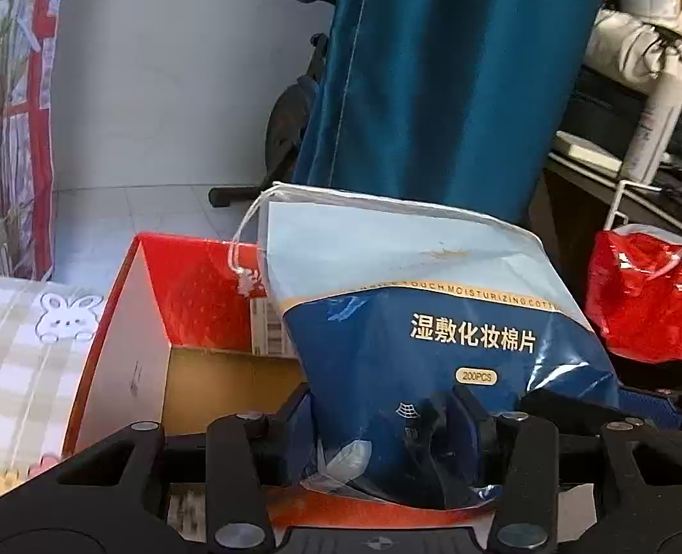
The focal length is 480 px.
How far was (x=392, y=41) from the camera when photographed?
1.473 feet

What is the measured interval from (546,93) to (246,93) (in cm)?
168.7

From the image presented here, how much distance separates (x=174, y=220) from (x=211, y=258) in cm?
149.2

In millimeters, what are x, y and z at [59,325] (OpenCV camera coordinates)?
(-292, 49, 433)

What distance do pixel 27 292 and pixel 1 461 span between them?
0.234m

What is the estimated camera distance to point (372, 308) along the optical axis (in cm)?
16.0

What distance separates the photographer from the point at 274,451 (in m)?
0.094

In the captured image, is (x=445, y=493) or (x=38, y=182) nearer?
(x=445, y=493)

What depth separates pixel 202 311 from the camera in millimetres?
416

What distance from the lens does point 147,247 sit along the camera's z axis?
0.378 m

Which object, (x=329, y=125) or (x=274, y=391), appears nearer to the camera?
(x=274, y=391)

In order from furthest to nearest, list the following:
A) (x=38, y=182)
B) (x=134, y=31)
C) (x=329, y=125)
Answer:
1. (x=134, y=31)
2. (x=38, y=182)
3. (x=329, y=125)

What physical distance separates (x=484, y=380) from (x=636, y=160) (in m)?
0.516

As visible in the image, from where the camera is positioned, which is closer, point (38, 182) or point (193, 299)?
point (193, 299)

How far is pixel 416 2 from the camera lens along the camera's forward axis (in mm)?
426

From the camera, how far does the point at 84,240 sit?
59.64 inches

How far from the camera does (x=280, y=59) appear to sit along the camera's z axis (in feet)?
6.179

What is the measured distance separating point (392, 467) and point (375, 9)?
435 millimetres

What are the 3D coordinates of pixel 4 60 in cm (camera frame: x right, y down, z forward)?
(-57.3, -35.8, 59.6)

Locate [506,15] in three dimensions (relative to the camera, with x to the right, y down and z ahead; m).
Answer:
(0.163, -0.268, 0.414)

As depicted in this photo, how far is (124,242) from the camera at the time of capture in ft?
5.118

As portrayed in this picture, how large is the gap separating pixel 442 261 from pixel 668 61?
569mm

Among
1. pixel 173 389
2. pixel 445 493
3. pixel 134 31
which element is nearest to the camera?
pixel 445 493
